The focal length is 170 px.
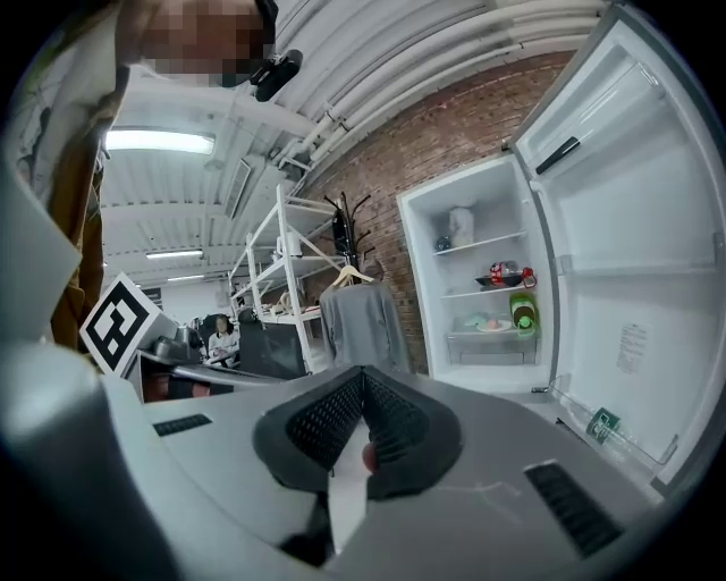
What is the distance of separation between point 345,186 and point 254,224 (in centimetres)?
213.0

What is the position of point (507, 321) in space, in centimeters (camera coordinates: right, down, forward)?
(65.0, 16.1, 63.4)

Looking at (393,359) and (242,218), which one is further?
(242,218)

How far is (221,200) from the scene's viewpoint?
7.207 feet

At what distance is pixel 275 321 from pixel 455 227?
59.44 inches

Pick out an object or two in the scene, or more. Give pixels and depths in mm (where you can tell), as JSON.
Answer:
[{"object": "egg", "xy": [490, 325], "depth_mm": 634}, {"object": "cola bottle", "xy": [504, 276], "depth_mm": 571}, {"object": "upright green bottle", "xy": [523, 313]}]

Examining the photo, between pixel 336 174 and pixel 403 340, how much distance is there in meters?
1.786

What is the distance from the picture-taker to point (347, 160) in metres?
1.539

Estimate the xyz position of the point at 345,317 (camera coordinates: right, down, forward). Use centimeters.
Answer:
(-10.8, 18.4, 100.1)

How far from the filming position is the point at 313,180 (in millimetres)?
1940

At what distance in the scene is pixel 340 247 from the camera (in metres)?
1.077

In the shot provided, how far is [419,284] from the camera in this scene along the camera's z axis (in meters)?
0.656

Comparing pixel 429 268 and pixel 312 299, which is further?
pixel 312 299

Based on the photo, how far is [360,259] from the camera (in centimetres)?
104.1

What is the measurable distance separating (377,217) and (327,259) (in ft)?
1.816

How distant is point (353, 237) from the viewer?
1.021 metres

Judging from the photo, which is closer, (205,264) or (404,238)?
(404,238)

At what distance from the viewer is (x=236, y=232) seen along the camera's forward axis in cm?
341.4
